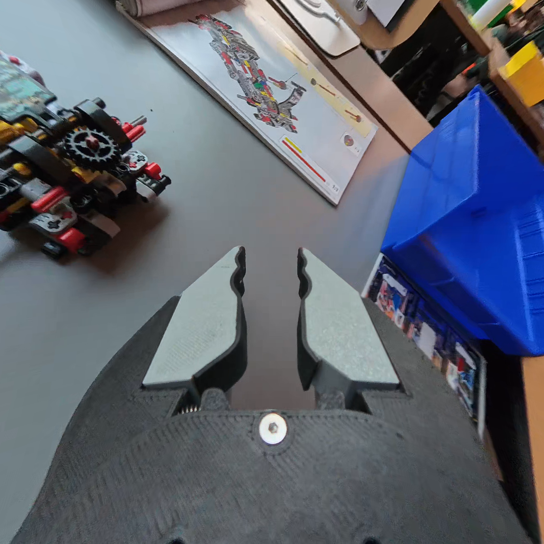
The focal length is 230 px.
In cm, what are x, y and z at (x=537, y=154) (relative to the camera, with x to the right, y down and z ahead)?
(152.9, -67.4, 131.2)

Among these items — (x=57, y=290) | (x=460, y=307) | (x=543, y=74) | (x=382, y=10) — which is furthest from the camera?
(x=543, y=74)

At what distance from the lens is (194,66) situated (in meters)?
0.218

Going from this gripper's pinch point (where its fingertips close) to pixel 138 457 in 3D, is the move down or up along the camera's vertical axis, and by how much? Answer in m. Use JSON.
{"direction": "down", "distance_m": 0.051}

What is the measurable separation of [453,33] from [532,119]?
22.35 inches

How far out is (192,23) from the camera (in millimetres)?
236

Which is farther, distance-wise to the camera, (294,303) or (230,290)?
(294,303)

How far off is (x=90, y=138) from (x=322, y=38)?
17.77 inches

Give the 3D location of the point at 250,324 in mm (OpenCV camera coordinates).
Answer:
(-16, 39, 170)

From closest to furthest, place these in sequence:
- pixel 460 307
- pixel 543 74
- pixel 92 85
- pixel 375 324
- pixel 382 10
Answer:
pixel 375 324 → pixel 92 85 → pixel 460 307 → pixel 382 10 → pixel 543 74

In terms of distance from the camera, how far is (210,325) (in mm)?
80

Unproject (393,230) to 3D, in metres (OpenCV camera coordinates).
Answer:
(0.142, -0.049, 0.267)

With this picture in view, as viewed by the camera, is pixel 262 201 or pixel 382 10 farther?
pixel 382 10

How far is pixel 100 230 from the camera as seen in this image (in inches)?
5.09

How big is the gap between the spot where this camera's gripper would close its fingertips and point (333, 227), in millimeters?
119

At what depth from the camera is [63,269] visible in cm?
13.1

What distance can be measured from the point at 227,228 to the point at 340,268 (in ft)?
0.392

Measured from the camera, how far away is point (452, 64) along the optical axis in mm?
1304

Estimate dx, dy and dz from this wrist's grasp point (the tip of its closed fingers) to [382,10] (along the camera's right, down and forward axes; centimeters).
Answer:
(14.3, -32.1, 14.0)

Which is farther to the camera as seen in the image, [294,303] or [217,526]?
[294,303]

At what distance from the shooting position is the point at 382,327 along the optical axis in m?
0.080

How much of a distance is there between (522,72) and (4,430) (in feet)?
6.261

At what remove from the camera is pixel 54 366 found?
4.60 inches

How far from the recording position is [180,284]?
0.515 feet

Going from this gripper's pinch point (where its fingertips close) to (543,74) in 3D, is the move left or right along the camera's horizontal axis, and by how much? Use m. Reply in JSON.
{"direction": "right", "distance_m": 1.240}

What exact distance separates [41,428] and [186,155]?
7.65 inches

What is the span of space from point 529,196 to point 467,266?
0.549 feet
